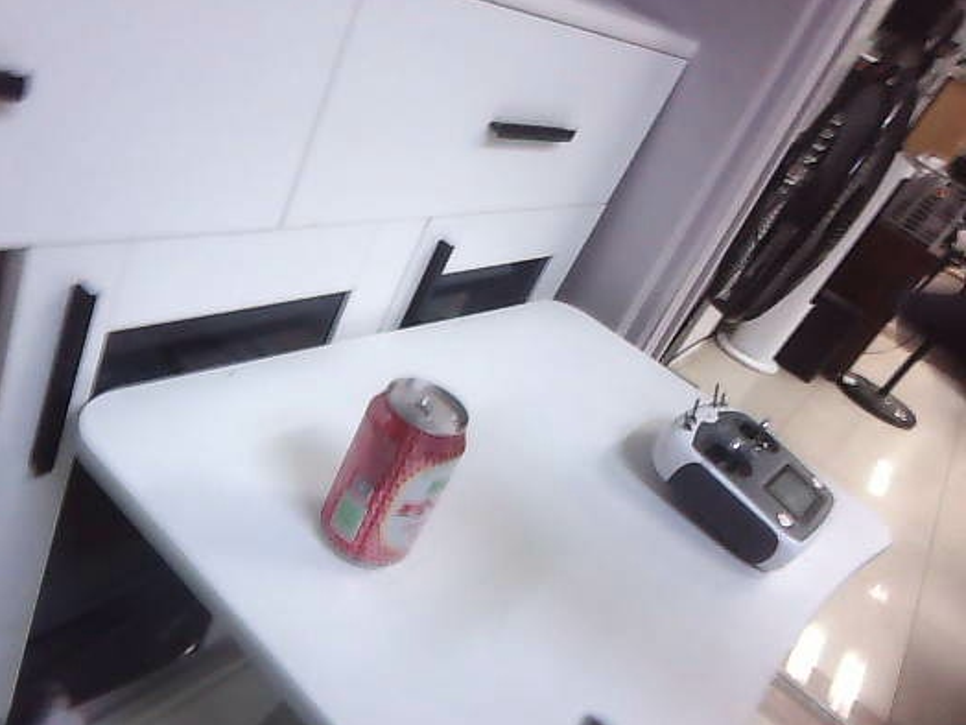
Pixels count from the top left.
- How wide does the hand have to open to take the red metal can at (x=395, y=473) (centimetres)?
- Around 6 cm.
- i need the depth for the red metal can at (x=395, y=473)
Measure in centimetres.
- Around 49 cm.
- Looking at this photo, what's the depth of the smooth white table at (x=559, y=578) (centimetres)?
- Around 60 cm.
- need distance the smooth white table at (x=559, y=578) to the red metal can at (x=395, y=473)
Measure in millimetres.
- Around 182 mm.
